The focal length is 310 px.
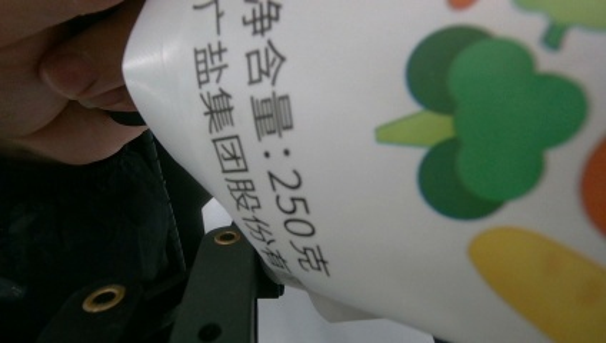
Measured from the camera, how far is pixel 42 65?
0.081 meters

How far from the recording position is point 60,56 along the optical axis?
0.080m

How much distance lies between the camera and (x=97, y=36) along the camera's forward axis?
81 mm

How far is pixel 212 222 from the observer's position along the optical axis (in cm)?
38.7
